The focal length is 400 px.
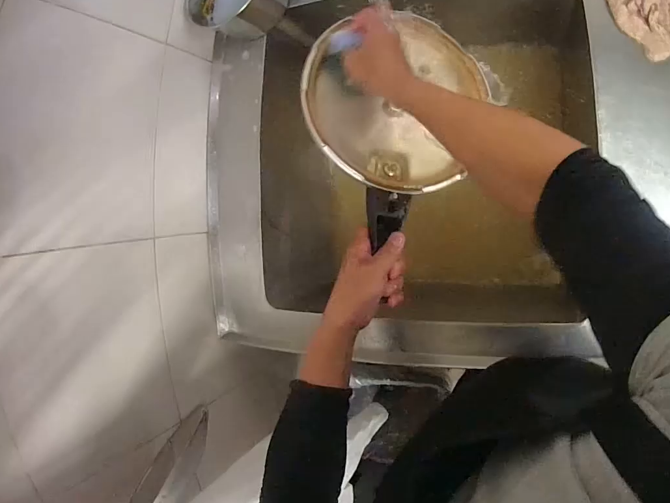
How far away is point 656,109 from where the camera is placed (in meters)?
0.394

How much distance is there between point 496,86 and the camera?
53.1 centimetres

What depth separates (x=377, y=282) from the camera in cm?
46.6

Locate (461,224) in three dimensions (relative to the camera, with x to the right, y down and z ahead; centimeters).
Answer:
(25.5, -5.5, 78.7)

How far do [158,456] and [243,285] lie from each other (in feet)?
1.086

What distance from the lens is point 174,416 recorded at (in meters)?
0.587

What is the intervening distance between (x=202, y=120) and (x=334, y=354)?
0.463m

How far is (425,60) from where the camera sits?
0.546 m

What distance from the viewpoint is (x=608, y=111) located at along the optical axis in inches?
16.66

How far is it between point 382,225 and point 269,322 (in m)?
0.297

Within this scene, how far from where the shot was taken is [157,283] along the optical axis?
580 millimetres

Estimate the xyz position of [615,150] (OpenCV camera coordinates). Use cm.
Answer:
(36.6, -13.6, 42.5)

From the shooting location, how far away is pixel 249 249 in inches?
26.41

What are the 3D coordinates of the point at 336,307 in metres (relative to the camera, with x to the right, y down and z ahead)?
(0.001, 0.063, 0.450)

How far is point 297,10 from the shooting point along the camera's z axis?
615 mm
